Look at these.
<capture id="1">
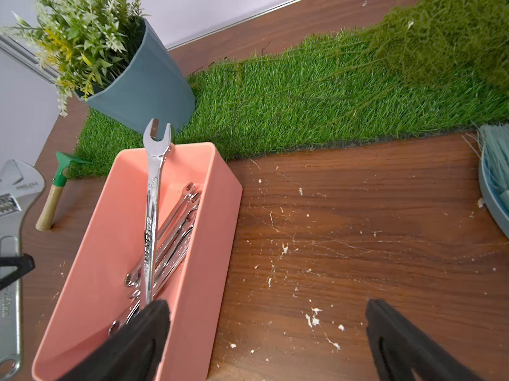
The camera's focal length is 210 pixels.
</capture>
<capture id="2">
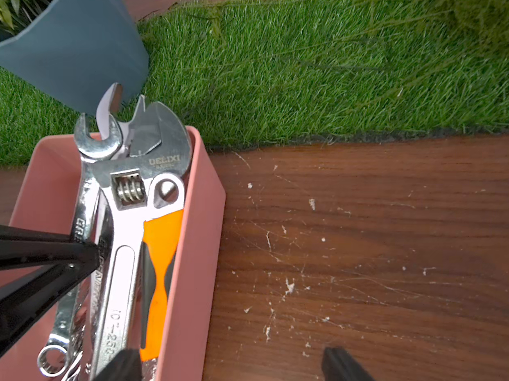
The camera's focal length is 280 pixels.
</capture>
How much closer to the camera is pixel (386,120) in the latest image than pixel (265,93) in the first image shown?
76 mm.
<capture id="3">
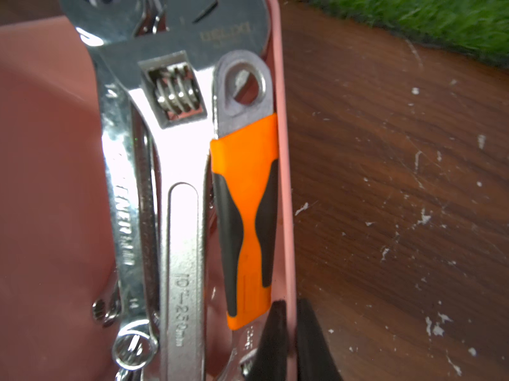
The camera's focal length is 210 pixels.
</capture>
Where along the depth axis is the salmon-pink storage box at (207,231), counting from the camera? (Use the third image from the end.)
217 mm.
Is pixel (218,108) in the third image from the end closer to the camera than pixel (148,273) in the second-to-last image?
No.
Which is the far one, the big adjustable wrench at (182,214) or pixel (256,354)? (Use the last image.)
The big adjustable wrench at (182,214).
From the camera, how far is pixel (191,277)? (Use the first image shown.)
193 mm.
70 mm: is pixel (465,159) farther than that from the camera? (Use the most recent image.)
Yes.
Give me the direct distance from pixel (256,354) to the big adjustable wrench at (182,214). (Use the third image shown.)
58 mm.
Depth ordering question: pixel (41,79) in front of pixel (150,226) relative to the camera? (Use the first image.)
No.
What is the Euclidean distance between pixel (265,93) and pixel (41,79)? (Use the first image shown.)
708 mm.
